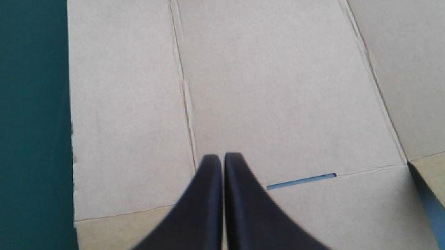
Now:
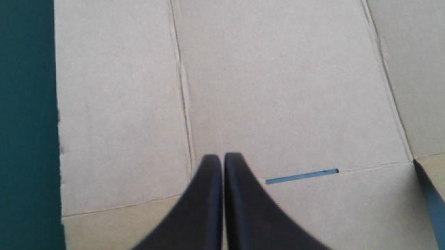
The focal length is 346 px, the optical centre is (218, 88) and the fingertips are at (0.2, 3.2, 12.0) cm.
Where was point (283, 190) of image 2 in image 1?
[284, 194]
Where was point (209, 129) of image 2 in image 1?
[211, 140]
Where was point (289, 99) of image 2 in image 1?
[286, 109]
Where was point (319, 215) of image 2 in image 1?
[320, 218]
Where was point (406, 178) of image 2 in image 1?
[402, 180]
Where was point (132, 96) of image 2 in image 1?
[139, 110]
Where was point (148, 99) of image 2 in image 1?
[154, 113]
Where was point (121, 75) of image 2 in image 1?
[129, 91]
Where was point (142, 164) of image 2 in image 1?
[149, 172]
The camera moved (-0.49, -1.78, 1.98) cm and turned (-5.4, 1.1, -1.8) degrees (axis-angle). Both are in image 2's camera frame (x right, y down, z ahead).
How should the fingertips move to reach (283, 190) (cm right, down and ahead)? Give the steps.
Same point in image 1: (284, 194)
Lens distortion: small
Corrected for the turn = (284, 194) rotated by (5.4, -1.1, 1.8) degrees = (273, 161)
Shift in y = 161 - 190 = -29 px
Pixels from centre = 161 - 88 = 73 px
Depth = (focal length * move down - pixels from centre * move ahead) / shift = (346 * (-1.78) - 73 * 1.98) / (-29) = (-615.88 - 144.54) / (-29) = -760.42 / (-29) = 26.2 cm
Right of the camera = (x - centre x) * depth / focal length = (283 - 218) * 26.2 / 346 = 4.9 cm
Down from the camera = (y - centre y) * depth / focal length = (190 - 88) * 26.2 / 346 = 7.7 cm
From the fingertips = (right, down, depth) - fingertips = (4.9, 7.7, 26.2) - (0.2, 3.2, 12.0) = (4.7, 4.5, 14.2) cm
Would closing now pinch that exact spot? no
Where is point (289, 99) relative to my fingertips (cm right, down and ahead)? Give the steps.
Same point in image 1: (286, 109)
Lens distortion: small
Corrected for the turn = (286, 109) rotated by (5.4, -1.1, 1.8) degrees = (279, 78)
Shift in y = 78 - 99 = -21 px
Pixels from centre = 78 - 88 = -10 px
Depth = (focal length * move down - pixels from centre * move ahead) / shift = (346 * (-1.78) - (-10) * 1.98) / (-21) = (-615.88 - (-19.8)) / (-21) = -596.08 / (-21) = 28.4 cm
Right of the camera = (x - centre x) * depth / focal length = (289 - 218) * 28.4 / 346 = 5.8 cm
Down from the camera = (y - centre y) * depth / focal length = (99 - 88) * 28.4 / 346 = 0.9 cm
From the fingertips = (right, down, depth) - fingertips = (5.8, 0.9, 28.4) - (0.2, 3.2, 12.0) = (5.6, -2.3, 16.4) cm
Would closing now pinch that exact spot? no
